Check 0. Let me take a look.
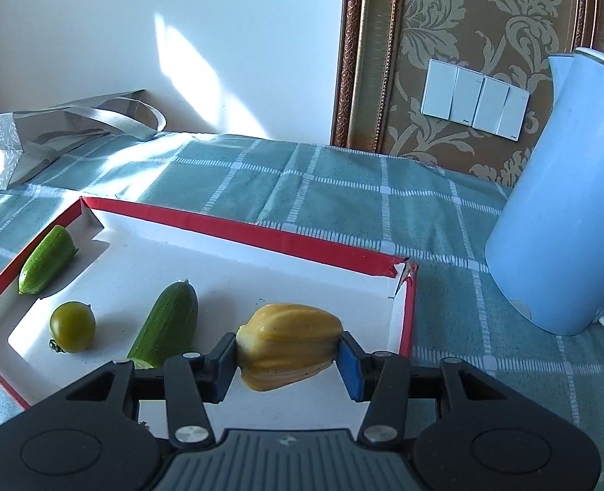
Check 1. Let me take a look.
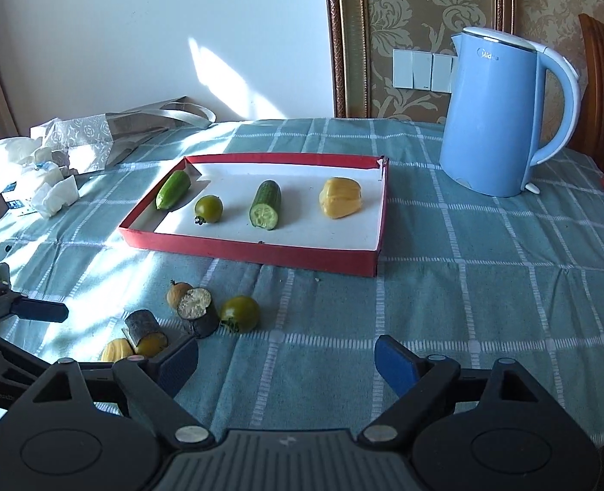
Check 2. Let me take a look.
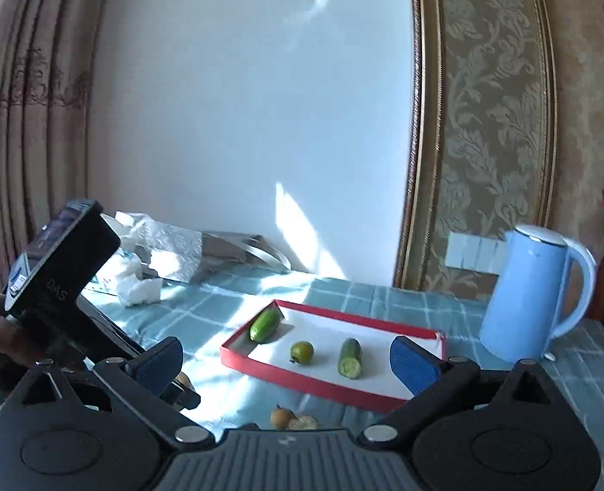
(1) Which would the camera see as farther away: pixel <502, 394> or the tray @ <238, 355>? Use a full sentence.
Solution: Between pixel <502, 394> and the tray @ <238, 355>, the more distant from the lens is the tray @ <238, 355>.
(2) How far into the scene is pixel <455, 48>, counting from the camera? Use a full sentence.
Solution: From the lens, pixel <455, 48> is about 25 in away.
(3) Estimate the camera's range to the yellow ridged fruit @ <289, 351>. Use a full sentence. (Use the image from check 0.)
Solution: The camera sees the yellow ridged fruit @ <289, 351> at a depth of 5 in.
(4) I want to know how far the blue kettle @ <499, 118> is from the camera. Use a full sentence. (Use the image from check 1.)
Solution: The blue kettle @ <499, 118> is at a depth of 14 in.
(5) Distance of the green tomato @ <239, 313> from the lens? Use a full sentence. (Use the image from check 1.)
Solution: Along the camera's viewing axis, the green tomato @ <239, 313> is 10 in out.
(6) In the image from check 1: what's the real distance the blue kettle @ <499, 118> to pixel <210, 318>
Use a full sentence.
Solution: The distance from the blue kettle @ <499, 118> to pixel <210, 318> is 17 in.
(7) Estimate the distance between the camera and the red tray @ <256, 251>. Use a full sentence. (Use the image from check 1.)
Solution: Relative to the camera, the red tray @ <256, 251> sits at a depth of 13 in.
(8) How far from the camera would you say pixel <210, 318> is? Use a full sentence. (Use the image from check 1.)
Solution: Pixel <210, 318> sits 11 in from the camera.
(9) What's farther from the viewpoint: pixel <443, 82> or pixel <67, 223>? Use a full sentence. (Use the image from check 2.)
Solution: Out of pixel <443, 82> and pixel <67, 223>, the one further from the camera is pixel <443, 82>.
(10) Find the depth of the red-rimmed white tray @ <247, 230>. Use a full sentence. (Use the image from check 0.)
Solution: The distance from the camera to the red-rimmed white tray @ <247, 230> is 10 in.
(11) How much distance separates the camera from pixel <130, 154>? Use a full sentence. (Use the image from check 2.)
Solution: Pixel <130, 154> has a depth from the camera of 42 in.
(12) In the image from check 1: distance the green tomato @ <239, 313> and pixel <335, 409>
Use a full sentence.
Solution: The 3D distance between the green tomato @ <239, 313> and pixel <335, 409> comes to 4 in.
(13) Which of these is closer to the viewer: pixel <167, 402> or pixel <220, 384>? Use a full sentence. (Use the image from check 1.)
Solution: Of pixel <167, 402> and pixel <220, 384>, the shallower in depth is pixel <167, 402>.
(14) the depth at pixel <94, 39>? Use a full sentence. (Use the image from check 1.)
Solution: The distance between the lens and pixel <94, 39> is 26 in.
